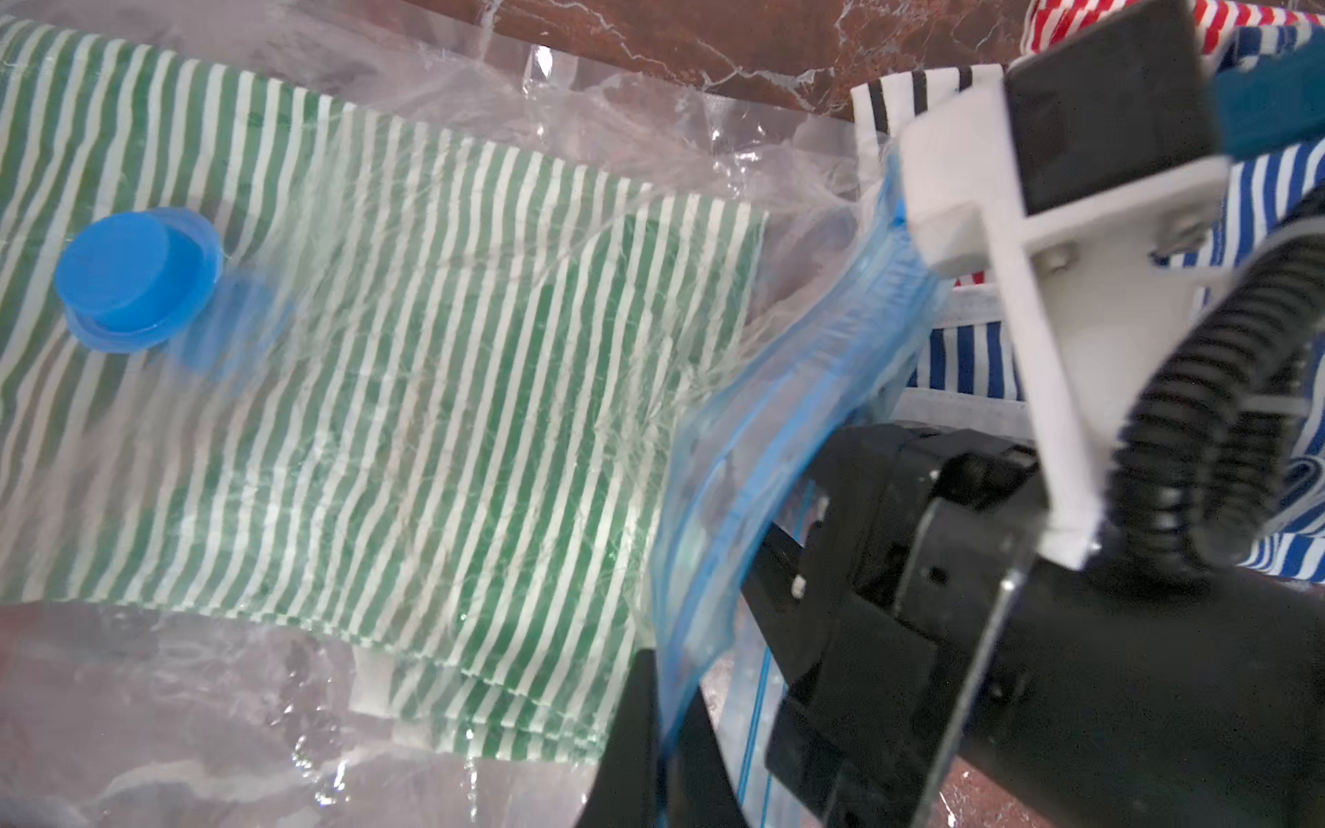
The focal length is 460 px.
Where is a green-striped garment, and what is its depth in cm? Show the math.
Location: (407, 493)
Edges: (252, 619), (386, 116)
Apparent span = sqrt((386 - 252)^2 + (619 - 116)^2) = 521 px
Actual span ≈ 19.2 cm
Distance from the camera = focal length * actual span / apparent span = 460 * 19.2 / 521 = 17.0 cm
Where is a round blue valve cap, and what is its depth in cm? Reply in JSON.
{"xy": [140, 265], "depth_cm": 15.2}
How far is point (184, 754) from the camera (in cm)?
17.0
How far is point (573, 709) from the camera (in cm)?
18.4
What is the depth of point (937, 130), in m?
0.10
